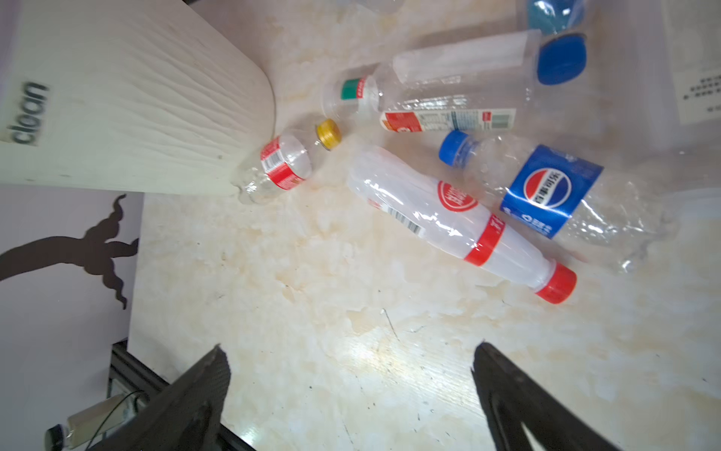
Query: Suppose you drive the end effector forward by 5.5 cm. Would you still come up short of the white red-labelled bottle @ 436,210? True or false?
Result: true
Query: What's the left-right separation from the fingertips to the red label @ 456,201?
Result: right 9.3 cm
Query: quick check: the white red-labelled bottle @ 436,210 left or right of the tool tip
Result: right
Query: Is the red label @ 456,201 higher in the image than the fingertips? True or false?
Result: true
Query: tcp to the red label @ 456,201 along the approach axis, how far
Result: 13.4 cm
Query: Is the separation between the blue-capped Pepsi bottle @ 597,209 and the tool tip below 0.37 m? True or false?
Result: true
